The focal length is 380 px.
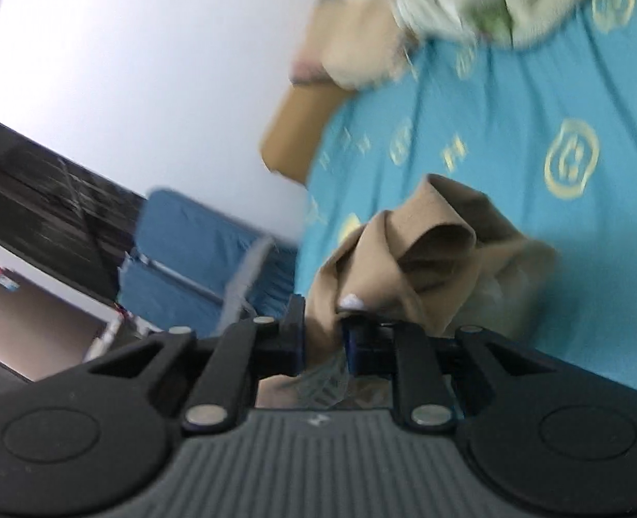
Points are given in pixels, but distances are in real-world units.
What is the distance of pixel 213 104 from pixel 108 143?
50.6cm

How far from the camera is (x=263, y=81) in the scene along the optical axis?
1.216 m

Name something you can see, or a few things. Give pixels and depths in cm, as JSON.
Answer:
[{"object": "dark screen", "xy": [35, 203], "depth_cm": 166.8}]

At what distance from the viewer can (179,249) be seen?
1.598 metres

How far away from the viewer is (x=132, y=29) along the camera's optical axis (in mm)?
1084

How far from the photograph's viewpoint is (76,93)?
1.223 m

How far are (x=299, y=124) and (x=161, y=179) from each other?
26.34 inches

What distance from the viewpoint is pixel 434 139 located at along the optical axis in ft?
1.712

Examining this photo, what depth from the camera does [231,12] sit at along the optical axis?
3.492 ft

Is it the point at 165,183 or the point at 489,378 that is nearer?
the point at 489,378

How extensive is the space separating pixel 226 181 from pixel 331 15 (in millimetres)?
781

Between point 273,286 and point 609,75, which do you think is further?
point 273,286

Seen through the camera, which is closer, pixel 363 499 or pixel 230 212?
pixel 363 499

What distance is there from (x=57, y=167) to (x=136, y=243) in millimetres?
601

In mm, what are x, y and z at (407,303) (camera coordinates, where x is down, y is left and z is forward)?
(13, -24, 103)

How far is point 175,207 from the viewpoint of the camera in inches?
58.84

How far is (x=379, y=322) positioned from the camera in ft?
0.338

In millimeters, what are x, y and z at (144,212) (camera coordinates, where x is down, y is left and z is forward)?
(-184, 745, 1518)
